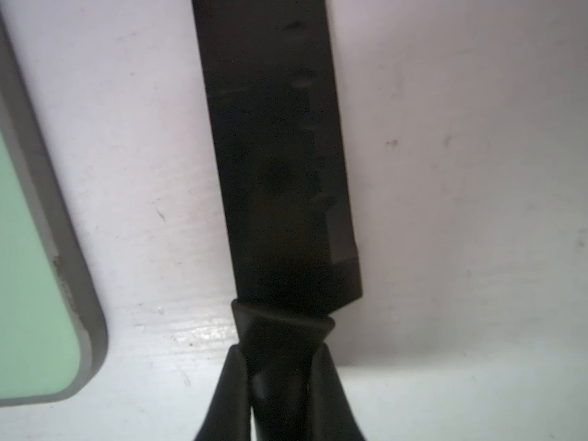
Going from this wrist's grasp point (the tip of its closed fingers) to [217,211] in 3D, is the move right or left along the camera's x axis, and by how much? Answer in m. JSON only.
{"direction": "left", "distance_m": 0.022}

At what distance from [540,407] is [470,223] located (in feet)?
0.251

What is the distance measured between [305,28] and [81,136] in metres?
0.088

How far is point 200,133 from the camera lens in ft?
0.280

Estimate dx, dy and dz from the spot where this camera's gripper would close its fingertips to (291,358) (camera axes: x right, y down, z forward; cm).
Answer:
(0.6, -0.9, -1.5)

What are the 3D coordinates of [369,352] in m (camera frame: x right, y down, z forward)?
(0.029, 0.049, 0.101)

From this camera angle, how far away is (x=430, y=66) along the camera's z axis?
0.264 ft

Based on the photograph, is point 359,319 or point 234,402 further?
point 359,319

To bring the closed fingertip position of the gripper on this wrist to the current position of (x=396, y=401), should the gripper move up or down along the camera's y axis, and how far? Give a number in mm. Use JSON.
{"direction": "down", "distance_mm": 19}

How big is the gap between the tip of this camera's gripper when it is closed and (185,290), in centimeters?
4.4

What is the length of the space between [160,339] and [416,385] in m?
0.108

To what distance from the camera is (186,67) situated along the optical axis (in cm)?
8.1

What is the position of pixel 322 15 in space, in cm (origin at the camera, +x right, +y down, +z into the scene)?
(0.9, -6.0, 7.8)

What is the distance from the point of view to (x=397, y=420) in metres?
0.107

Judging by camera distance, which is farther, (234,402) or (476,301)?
(476,301)

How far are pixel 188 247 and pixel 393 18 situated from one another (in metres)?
0.099

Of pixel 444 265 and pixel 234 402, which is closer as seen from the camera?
pixel 234 402

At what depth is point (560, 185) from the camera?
87 mm

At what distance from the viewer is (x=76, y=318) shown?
0.306 ft

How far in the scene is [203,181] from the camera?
0.089 metres

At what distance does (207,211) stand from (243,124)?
3.2cm

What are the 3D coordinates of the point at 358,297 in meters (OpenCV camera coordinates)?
(0.023, 0.026, 0.092)

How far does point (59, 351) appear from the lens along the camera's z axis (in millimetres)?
105

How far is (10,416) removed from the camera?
4.52 inches

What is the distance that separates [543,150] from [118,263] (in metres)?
0.156
